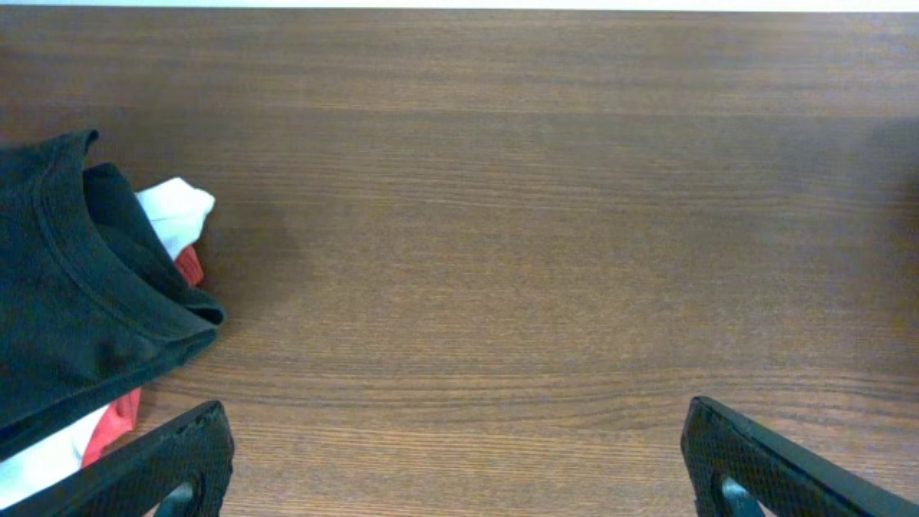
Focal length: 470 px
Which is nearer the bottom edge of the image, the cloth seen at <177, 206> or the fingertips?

The fingertips.

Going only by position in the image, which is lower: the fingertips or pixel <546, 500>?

Pixel <546, 500>.

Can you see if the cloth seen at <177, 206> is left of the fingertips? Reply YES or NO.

YES.

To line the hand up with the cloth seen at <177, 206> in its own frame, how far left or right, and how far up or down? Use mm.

Left: 219 mm and down: 48 mm.

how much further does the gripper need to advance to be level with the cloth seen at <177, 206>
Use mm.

268 mm.

